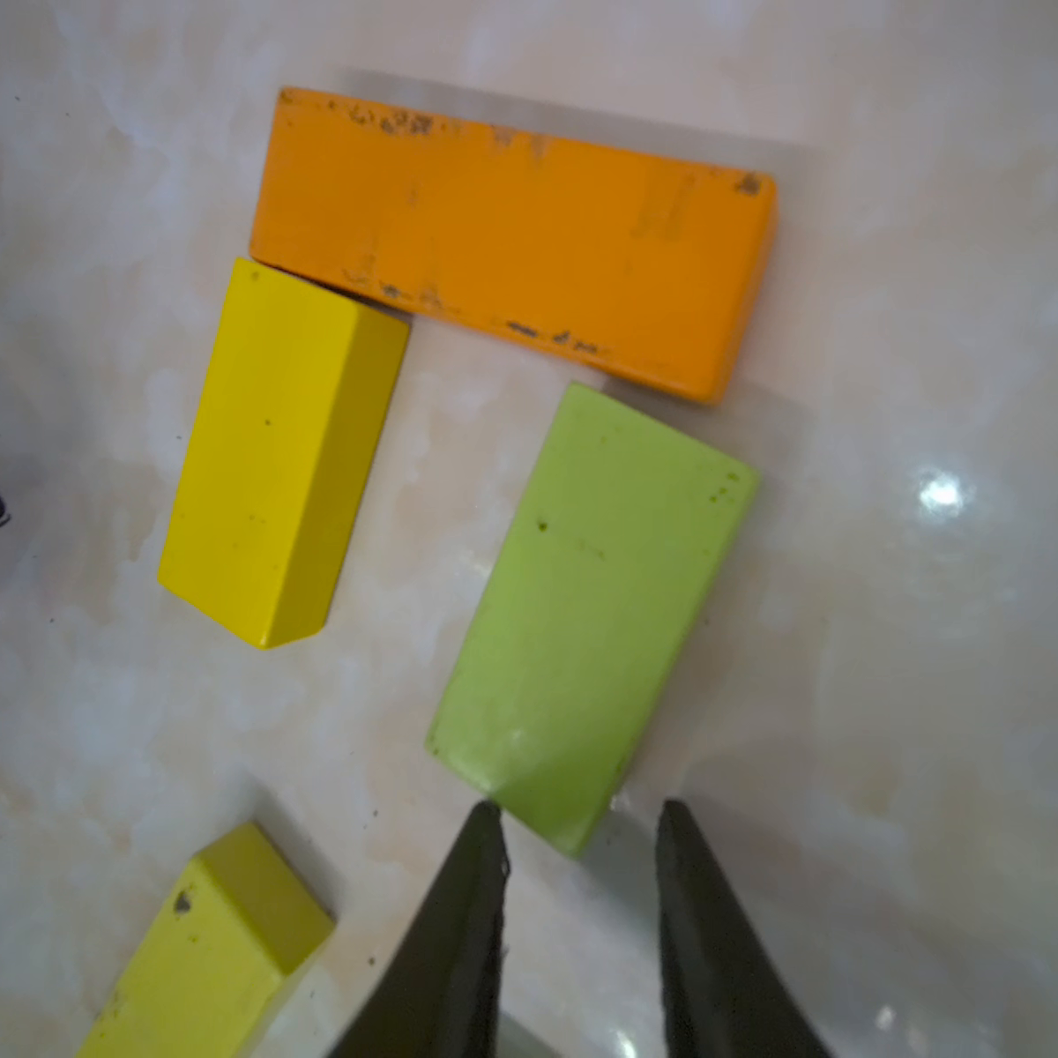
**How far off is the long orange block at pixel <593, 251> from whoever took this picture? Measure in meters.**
About 0.085 m.

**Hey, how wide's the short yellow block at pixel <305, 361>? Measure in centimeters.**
Just about 3.2 cm.

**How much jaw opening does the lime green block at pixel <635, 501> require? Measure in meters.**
That'd be about 0.030 m.

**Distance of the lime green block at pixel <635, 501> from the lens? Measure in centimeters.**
That's 8.3 cm.

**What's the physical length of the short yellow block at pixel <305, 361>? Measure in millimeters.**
Somewhere around 59 mm.

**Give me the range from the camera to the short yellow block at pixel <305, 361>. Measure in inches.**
Its depth is about 4.0 in.

